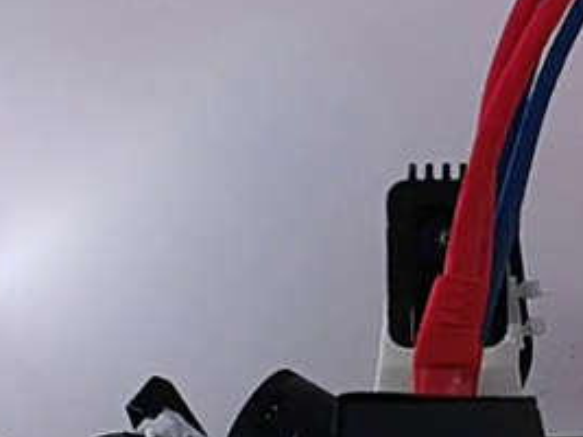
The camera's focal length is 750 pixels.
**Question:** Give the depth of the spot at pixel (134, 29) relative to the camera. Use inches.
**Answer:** 31.3

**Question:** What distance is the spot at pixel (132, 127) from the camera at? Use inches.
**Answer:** 31.7

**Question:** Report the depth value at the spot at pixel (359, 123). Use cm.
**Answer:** 75.5

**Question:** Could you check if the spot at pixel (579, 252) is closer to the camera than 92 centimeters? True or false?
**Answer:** true

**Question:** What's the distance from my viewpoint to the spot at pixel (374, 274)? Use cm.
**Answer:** 76.4

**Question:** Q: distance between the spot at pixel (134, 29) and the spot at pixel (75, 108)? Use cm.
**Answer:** 10.9

